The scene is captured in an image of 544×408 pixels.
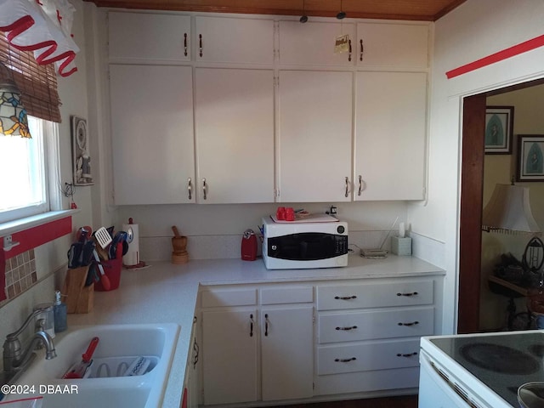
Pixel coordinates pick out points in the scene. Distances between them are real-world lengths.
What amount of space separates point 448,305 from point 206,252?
167 cm

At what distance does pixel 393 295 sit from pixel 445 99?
1.30 metres

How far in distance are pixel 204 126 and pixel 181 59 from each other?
0.44 meters

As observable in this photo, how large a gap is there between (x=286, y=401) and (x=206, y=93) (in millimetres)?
2024

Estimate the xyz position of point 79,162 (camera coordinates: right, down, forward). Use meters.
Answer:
(-1.05, -0.22, 2.00)

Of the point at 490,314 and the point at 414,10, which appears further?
the point at 490,314

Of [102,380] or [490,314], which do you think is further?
[490,314]

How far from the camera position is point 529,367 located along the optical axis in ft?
4.18

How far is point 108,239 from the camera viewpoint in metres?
2.00

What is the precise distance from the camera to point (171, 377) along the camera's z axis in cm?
116

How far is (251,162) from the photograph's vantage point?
241 centimetres

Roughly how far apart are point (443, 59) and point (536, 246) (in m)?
1.60

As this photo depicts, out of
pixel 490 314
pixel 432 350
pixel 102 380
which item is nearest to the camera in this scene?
pixel 102 380

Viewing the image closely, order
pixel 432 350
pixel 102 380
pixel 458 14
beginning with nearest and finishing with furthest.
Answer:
pixel 102 380, pixel 432 350, pixel 458 14

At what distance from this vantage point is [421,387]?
1493 millimetres

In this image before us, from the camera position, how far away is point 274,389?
2.27 metres

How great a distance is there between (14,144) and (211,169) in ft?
3.65

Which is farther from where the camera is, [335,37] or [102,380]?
[335,37]

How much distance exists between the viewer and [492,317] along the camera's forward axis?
2.92 meters

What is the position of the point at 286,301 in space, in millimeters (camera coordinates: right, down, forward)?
(85, 592, 2232)

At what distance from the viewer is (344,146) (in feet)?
8.15

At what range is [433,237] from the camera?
2.52m

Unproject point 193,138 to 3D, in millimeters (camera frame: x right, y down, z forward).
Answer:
(-506, -424, 2361)
